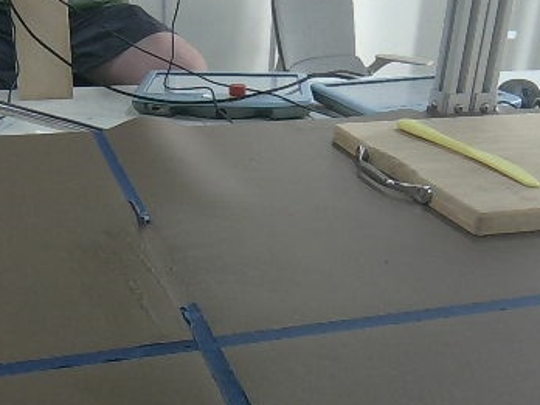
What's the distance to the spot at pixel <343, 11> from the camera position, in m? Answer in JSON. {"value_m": 2.49}
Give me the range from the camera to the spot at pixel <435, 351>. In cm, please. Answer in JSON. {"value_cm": 36}
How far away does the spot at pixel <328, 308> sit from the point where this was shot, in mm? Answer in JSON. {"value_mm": 397}
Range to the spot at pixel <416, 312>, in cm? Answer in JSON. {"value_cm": 40}
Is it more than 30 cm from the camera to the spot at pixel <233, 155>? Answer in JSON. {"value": true}
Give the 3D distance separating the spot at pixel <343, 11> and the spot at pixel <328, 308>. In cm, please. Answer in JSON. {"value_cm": 221}
